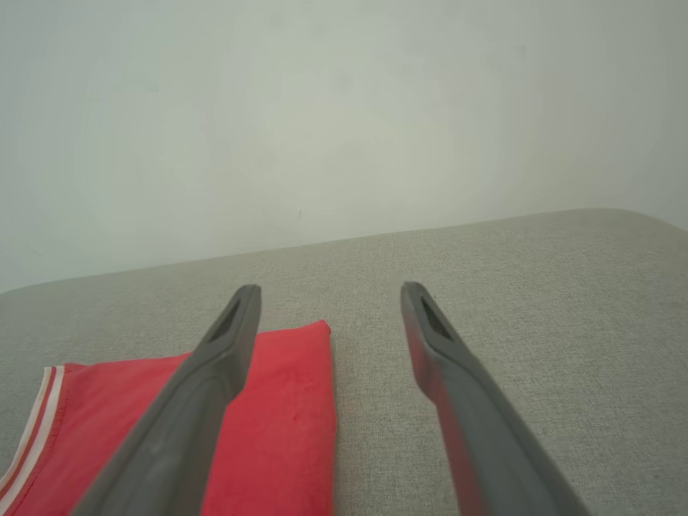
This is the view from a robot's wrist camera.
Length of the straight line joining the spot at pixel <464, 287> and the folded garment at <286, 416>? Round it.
8 inches.

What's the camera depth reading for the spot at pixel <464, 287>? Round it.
13 inches.

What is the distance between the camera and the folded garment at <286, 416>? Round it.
8 inches.

